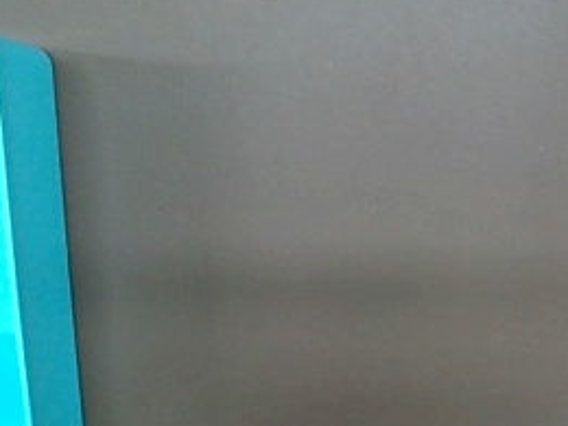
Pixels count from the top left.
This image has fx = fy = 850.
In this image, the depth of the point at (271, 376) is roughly 24.1in.
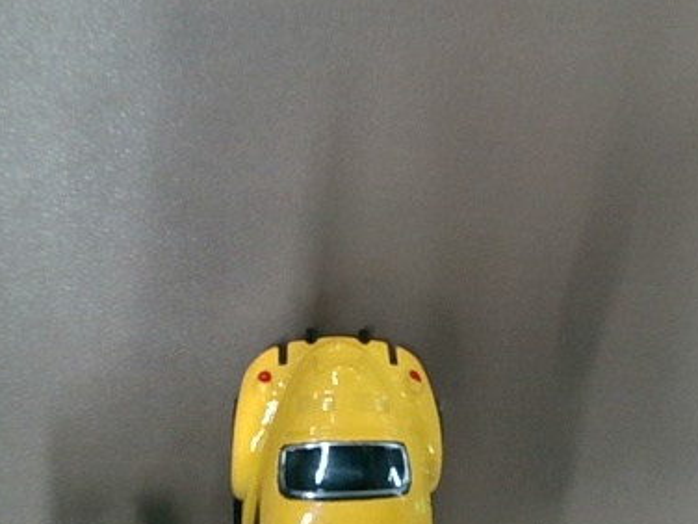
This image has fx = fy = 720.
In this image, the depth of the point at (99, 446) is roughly 6.4in.
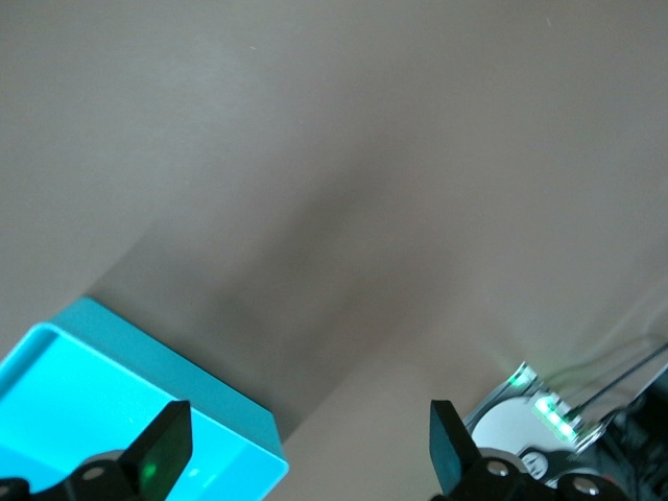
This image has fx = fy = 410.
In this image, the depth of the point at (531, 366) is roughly 26.4in.
